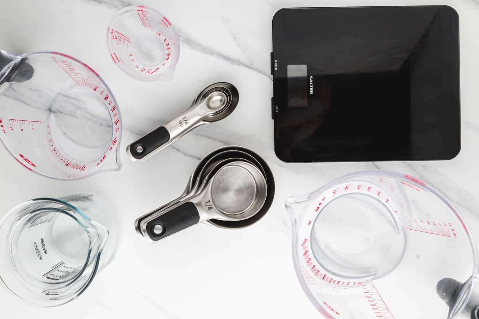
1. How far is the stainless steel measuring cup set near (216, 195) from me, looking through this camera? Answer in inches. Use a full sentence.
In camera coordinates, the stainless steel measuring cup set near (216, 195) has a depth of 20.0 in.
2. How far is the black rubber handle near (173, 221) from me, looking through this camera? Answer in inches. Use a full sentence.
In camera coordinates, the black rubber handle near (173, 221) has a depth of 18.2 in.
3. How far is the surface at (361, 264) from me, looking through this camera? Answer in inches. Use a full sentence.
In camera coordinates, the surface at (361, 264) has a depth of 20.9 in.
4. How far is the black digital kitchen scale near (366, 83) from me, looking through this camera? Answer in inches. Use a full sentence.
In camera coordinates, the black digital kitchen scale near (366, 83) has a depth of 21.3 in.
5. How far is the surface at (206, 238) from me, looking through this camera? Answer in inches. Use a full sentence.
In camera coordinates, the surface at (206, 238) has a depth of 22.1 in.
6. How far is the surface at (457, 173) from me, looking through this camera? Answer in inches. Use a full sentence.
In camera coordinates, the surface at (457, 173) has a depth of 22.0 in.
